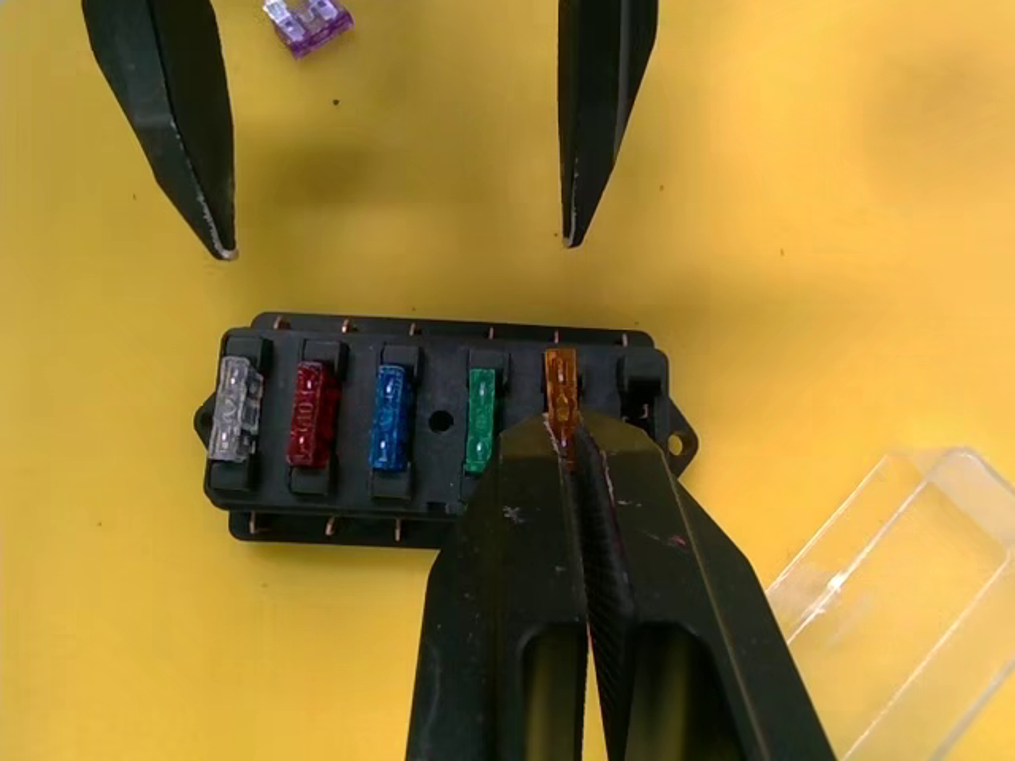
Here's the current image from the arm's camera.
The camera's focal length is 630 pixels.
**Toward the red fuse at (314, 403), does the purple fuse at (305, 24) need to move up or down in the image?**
down

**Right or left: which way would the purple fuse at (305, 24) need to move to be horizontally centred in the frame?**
right

